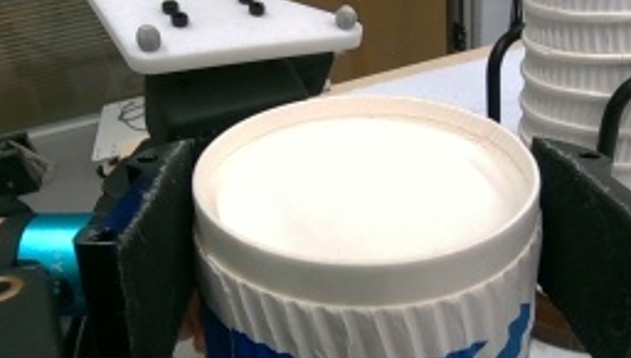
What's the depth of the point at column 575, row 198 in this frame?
Relative to the camera, the point at column 575, row 198 sits at a depth of 3.6in.
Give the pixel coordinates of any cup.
column 366, row 319
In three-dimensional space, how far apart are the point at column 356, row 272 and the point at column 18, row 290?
A string stretched from the point at column 356, row 272 to the point at column 18, row 290 would measure 1.7in.
